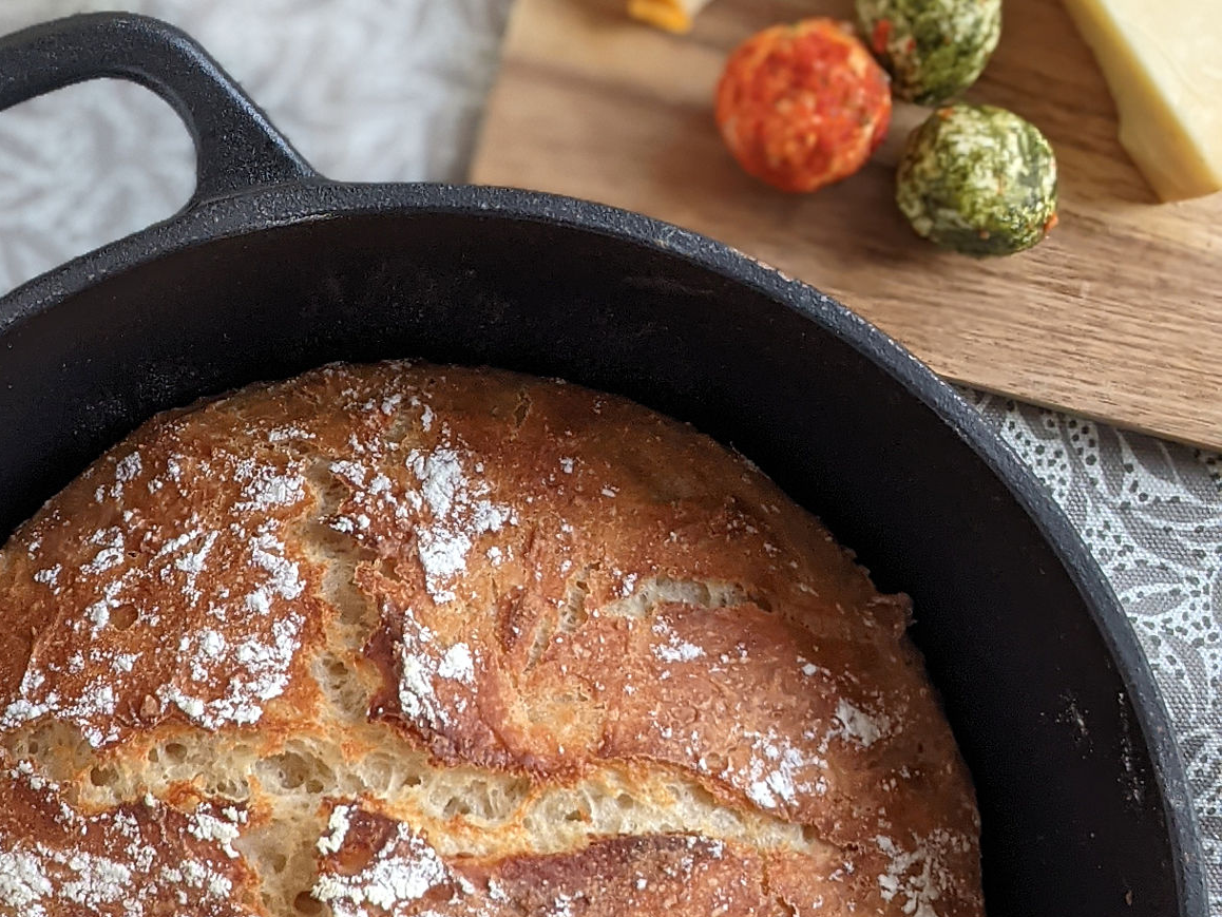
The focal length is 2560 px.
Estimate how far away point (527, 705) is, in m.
0.464
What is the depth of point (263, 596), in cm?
46.8
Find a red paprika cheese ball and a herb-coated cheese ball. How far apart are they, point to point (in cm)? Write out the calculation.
Red paprika cheese ball: at (803, 104), depth ≈ 52.2 cm
Herb-coated cheese ball: at (931, 14), depth ≈ 52.3 cm
Offset in the image plane ≈ 3.2 cm
Depth offset = 52.3 - 52.2 = 0.1 cm
Distance = sqrt(offset in the image plane^2 + depth offset^2) = sqrt(3.2^2 + 0.1^2) = 3.2 cm
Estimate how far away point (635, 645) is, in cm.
47.1
